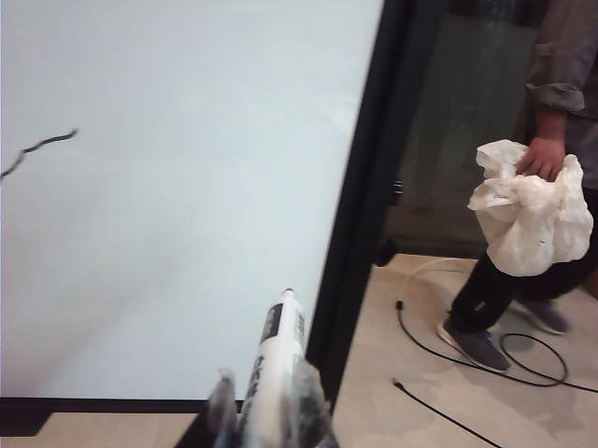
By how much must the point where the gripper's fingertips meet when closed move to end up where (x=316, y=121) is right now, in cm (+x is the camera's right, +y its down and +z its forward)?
(1.7, -10.8, 20.0)

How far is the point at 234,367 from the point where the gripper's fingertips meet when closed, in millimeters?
303

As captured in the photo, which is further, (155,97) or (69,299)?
(69,299)

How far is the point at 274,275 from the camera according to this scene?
0.346m

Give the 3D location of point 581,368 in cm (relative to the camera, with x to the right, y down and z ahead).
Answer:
(104.8, 55.1, 160.8)

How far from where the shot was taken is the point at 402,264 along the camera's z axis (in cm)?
215.3

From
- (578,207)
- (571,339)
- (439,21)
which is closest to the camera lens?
(439,21)

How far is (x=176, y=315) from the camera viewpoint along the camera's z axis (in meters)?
0.350

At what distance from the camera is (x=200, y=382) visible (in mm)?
382

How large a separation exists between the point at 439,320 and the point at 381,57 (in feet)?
5.361

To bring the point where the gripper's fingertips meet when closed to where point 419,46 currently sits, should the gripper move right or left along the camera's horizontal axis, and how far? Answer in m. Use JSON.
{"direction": "right", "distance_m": 0.082}

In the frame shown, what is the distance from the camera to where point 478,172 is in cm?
209.1

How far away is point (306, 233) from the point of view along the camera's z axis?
333mm

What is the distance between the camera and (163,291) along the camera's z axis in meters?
0.340

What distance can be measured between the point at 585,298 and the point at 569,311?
0.750 ft

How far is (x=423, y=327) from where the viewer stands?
5.543 ft

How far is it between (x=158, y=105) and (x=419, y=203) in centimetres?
196.4

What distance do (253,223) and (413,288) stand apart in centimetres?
173.6

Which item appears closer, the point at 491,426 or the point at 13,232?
the point at 13,232

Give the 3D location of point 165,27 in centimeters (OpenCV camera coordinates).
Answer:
(-8.4, -11.9, 26.1)

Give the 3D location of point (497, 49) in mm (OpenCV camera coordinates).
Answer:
(824, -738, 1823)

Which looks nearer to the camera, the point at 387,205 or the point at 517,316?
the point at 387,205

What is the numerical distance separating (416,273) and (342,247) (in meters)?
1.841

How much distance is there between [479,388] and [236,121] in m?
1.436

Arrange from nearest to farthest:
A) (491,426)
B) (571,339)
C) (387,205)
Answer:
(387,205) → (491,426) → (571,339)

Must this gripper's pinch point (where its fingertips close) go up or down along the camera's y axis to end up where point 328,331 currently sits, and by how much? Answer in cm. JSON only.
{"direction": "down", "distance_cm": 5.8}

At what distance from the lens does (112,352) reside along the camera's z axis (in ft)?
1.176
